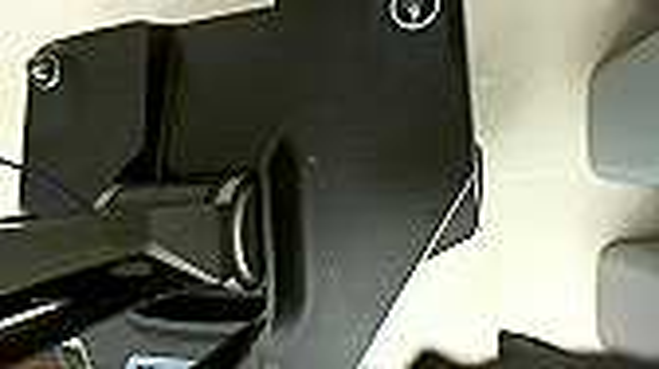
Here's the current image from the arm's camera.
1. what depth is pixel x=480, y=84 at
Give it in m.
0.631
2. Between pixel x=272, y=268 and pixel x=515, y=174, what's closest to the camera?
pixel x=272, y=268
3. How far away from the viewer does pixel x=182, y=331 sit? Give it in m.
0.412
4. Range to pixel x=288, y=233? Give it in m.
0.398
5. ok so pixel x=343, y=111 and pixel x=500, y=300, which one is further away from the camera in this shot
pixel x=500, y=300
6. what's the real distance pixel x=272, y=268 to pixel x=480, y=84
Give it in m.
0.496
